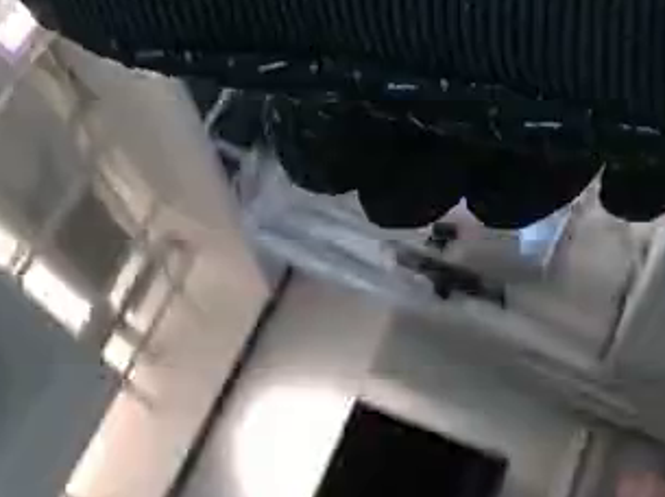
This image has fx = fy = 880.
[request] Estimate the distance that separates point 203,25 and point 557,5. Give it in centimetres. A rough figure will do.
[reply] Around 3 centimetres, point to point.
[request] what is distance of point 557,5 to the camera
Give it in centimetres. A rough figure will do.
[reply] It's about 7 centimetres away.
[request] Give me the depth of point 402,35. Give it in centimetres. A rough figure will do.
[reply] The camera is 7 centimetres from point 402,35.
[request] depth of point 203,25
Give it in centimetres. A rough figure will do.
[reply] About 8 centimetres.
